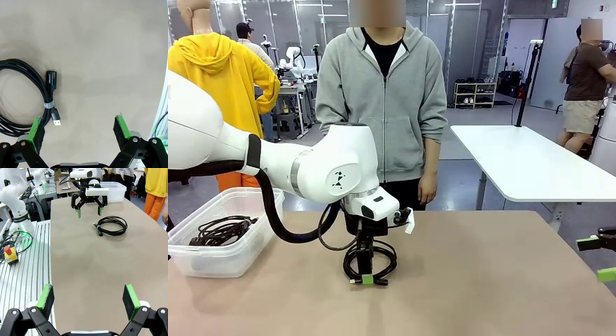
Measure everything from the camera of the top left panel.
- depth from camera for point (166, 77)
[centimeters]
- ~40.7cm
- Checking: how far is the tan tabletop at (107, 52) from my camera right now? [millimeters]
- ~208mm
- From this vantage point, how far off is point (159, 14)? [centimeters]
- ~19.4cm
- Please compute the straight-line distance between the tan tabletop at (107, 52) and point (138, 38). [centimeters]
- ~6.5cm
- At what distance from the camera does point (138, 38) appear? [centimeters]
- ~20.5cm
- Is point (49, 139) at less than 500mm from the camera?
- Yep
